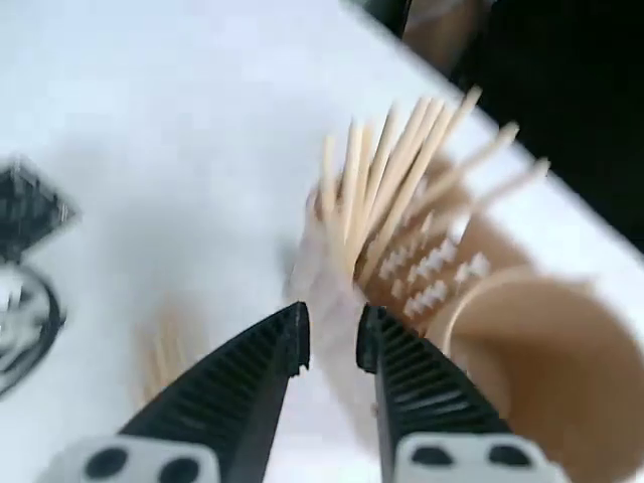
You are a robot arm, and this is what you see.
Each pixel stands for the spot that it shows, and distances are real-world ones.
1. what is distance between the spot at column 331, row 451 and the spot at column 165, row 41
34.4 cm
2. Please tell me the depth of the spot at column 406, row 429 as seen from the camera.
8.3 cm
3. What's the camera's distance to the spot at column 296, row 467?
29.0 cm
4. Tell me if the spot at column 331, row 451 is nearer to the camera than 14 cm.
No
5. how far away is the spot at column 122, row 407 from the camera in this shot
28.4 cm
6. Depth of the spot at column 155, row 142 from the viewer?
34.7 cm
